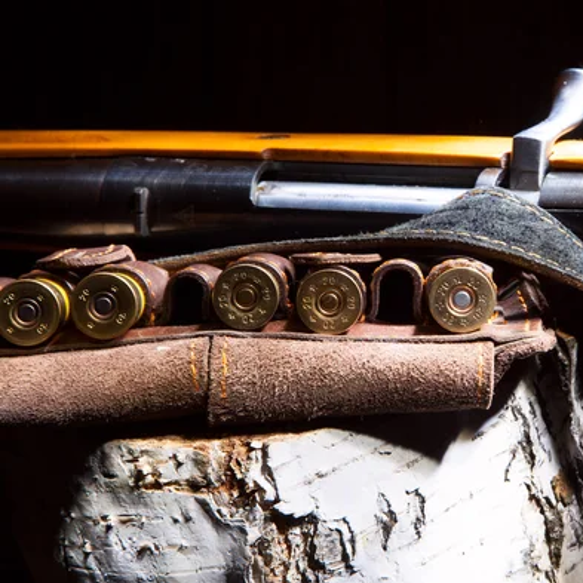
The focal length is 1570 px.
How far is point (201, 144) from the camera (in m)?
0.482
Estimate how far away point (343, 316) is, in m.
0.404
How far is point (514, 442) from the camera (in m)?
0.426
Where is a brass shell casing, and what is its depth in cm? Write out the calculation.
Location: (107, 304)
Edges: (73, 318), (141, 290)
Size in the image = sqrt((141 - 73)^2 + (318 - 290)^2) = 74 px
Actual size ≈ 1.9 cm
Depth = focal length * actual size / size in the image = 1570 * 1.9 / 74 = 40.3 cm
